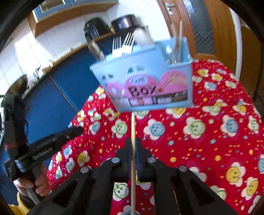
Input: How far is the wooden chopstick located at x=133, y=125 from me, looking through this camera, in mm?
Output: That's 135 mm.
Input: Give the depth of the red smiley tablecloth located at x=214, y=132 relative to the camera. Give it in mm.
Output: About 127 mm.
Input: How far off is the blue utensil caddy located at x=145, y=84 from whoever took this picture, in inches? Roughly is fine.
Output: The depth is 7 in.
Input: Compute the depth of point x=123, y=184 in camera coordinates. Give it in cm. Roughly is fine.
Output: Estimated at 13 cm.
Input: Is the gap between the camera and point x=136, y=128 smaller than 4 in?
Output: no
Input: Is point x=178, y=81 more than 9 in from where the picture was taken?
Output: no
